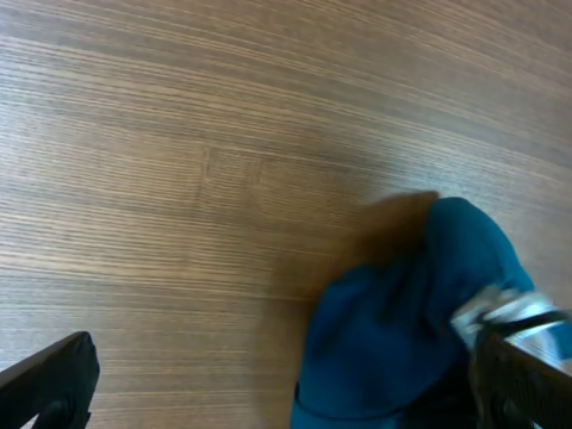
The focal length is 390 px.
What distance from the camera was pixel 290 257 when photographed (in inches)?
11.50

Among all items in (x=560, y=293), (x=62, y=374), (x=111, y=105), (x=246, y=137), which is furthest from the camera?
(x=560, y=293)

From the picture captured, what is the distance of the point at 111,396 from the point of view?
274 mm

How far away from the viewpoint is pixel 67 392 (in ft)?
0.271

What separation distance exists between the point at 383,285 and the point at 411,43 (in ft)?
0.591

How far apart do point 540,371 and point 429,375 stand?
7.75 inches

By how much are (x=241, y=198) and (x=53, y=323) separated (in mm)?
149

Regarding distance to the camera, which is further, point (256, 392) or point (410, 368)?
point (256, 392)

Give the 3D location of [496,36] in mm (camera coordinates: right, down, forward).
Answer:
(167, -141, 304)

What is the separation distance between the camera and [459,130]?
0.313 m

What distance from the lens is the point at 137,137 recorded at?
24.4 centimetres

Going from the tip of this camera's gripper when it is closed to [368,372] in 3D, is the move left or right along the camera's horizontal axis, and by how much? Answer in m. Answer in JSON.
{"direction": "right", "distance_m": 0.058}

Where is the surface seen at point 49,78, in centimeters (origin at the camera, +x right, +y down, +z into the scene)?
(-13.8, -7.9, 22.4)

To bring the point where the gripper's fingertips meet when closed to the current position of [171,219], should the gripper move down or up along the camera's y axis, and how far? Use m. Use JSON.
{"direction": "up", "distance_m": 0.030}

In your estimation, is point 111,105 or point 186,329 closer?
point 111,105

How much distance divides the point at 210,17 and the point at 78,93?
0.093 metres

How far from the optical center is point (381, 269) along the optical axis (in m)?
0.303

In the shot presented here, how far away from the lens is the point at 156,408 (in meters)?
0.286

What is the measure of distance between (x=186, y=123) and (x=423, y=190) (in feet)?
0.628

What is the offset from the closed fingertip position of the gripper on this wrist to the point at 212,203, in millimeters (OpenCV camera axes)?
(-50, -42, 171)

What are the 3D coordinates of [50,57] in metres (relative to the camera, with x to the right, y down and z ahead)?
(-0.136, -0.090, 0.222)

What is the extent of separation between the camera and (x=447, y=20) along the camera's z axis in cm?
28.9

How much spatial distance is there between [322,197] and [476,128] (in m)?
0.145

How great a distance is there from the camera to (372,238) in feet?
1.015

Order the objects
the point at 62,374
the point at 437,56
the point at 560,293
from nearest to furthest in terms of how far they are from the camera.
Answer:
the point at 62,374
the point at 437,56
the point at 560,293

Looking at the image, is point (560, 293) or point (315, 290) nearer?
point (315, 290)

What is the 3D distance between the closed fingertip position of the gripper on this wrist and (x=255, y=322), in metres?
0.207
